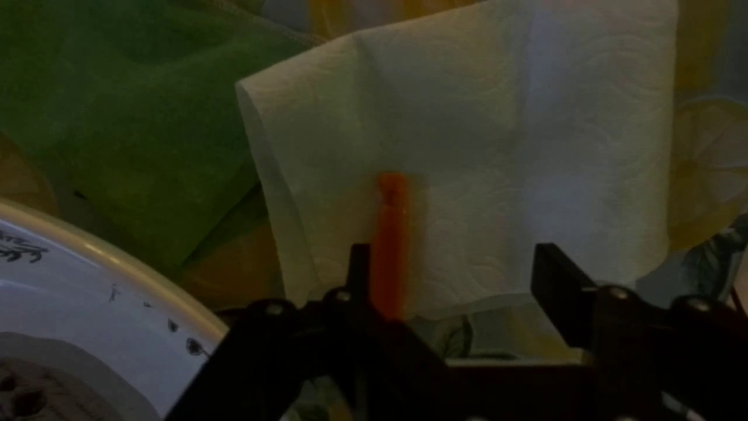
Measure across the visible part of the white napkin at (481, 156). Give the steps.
Real span: about 17.6 cm
Endpoints: (264, 195), (672, 122)
Apparent span = sqrt((672 - 264)^2 + (195 - 122)^2) = 414 px
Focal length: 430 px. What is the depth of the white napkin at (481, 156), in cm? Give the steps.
Distance = focal length * real span / apparent span = 430 * 17.6 / 414 = 18.3 cm
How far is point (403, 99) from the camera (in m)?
0.170
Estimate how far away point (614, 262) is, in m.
0.185
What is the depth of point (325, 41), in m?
0.183
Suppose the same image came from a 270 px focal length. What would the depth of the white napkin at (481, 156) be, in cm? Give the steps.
Distance = focal length * real span / apparent span = 270 * 17.6 / 414 = 11.5 cm
